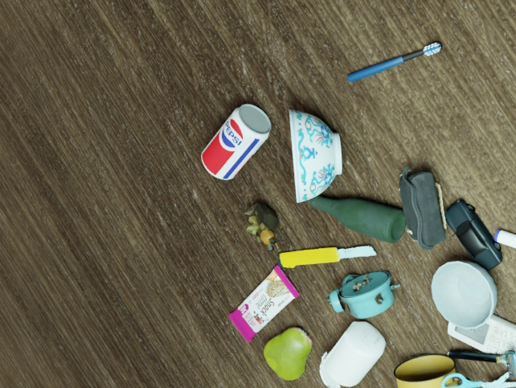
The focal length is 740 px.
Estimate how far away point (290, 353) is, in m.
1.35
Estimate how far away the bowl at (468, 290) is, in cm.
109.9
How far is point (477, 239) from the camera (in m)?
1.07
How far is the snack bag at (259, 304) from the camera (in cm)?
140.6
